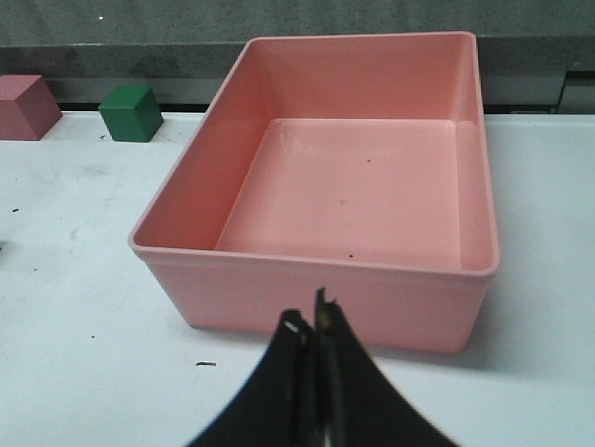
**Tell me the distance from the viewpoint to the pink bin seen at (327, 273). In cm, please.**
About 31.4 centimeters.

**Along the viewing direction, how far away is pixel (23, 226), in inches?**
Roughly 20.7 inches.

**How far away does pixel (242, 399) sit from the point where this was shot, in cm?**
Approximately 7.9 centimeters.

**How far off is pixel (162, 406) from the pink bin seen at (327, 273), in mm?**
Estimated: 160 millimeters.

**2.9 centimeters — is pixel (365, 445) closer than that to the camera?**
no

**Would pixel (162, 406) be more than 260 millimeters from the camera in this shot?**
yes

